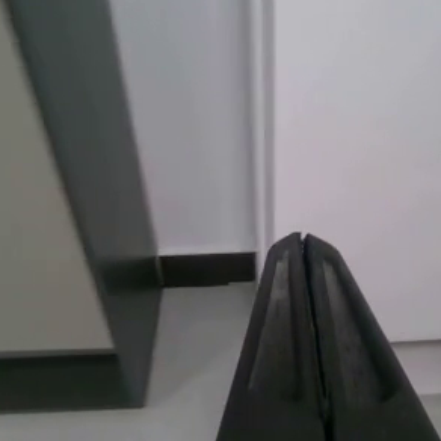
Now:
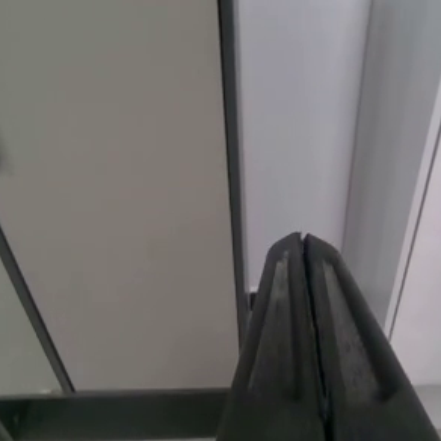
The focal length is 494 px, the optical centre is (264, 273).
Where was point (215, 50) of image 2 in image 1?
out of view
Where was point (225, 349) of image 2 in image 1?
[83, 302]
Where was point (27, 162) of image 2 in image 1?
out of view
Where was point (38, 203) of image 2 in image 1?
out of view
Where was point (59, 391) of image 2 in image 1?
out of view
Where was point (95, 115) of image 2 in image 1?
out of view
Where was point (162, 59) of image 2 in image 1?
out of view
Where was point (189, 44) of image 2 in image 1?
out of view
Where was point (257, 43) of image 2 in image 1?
out of view
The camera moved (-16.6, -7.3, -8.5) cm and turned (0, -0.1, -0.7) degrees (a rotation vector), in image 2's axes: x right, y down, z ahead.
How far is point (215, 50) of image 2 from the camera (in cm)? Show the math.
In image 1: out of view, so can't triangulate
Depth ~ 41.8 cm
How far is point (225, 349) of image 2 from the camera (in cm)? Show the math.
In image 1: (83, 302)
Lens distortion: small
With the camera's turn undone = (83, 302) rotated by (0, 0.1, 0.7) degrees = (84, 300)
Parallax in x = 84 - 225 = -141 px
Pixels from centre = 84 - 264 = -180 px
Depth = (focal length * move right - pixels from centre * move ahead) / parallax = (494 * (-16.6) - (-180) * (-8.5)) / (-141) = (-8200.4 - 1530) / (-141) = -9730.4 / (-141) = 69.0 cm
